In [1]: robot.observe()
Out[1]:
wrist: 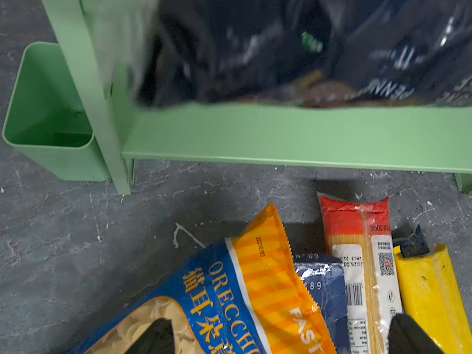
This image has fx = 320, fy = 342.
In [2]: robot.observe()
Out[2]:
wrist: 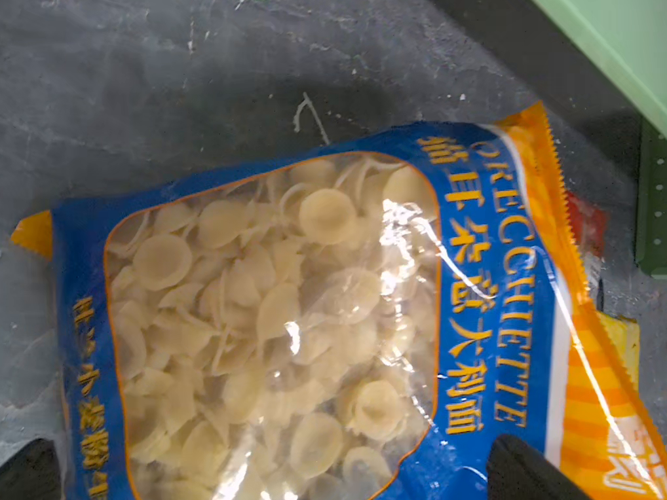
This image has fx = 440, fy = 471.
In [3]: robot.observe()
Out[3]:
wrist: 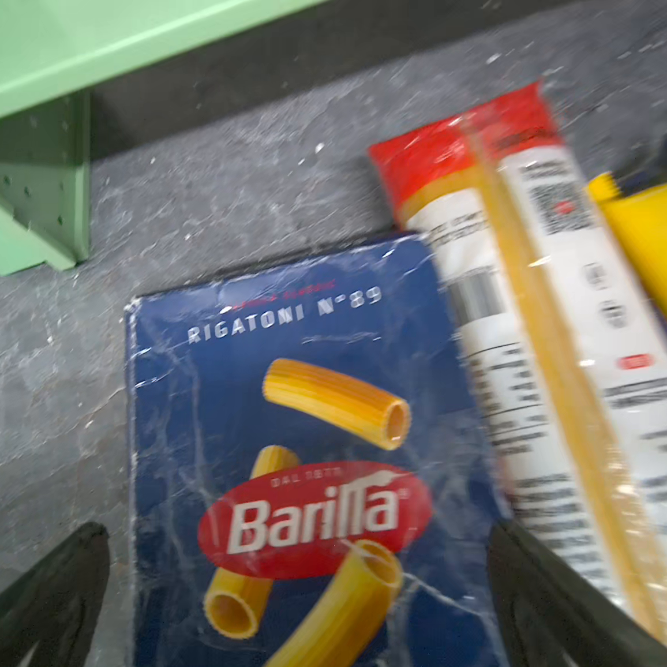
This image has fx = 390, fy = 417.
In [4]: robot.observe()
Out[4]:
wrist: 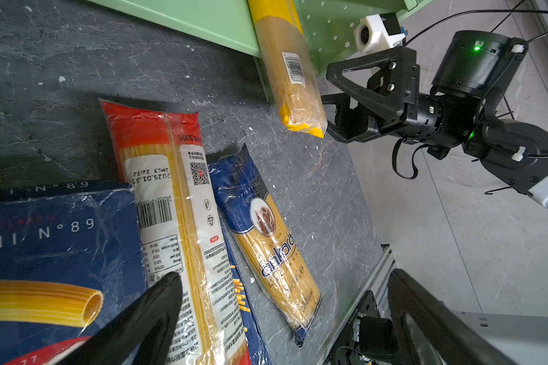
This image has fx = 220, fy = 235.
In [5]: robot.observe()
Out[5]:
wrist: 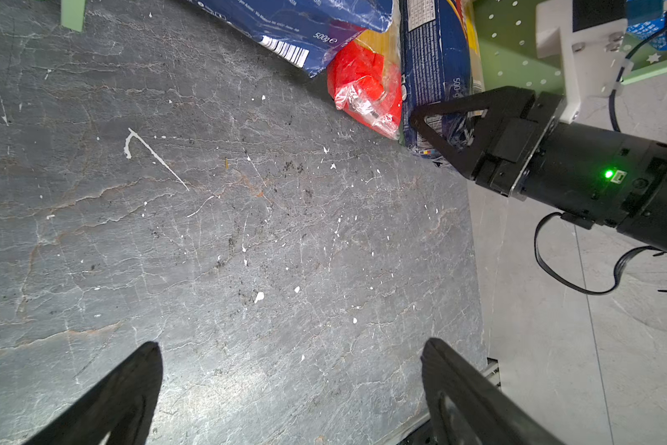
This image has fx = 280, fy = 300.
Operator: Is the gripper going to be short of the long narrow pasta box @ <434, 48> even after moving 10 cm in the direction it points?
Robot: yes
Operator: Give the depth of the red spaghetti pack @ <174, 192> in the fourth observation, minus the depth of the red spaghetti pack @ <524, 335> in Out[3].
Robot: 4.5 cm
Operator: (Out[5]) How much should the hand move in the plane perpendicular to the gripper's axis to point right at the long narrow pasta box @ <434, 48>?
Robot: 13.5 cm to the right; 8.9 cm up
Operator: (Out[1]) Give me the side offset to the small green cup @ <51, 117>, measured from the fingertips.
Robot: 22.4 cm to the left
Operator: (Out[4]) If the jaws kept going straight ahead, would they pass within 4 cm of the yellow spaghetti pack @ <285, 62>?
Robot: no
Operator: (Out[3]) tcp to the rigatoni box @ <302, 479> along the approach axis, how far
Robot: around 4.9 cm
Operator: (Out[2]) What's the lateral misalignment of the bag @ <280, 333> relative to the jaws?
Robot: 0.3 cm to the right
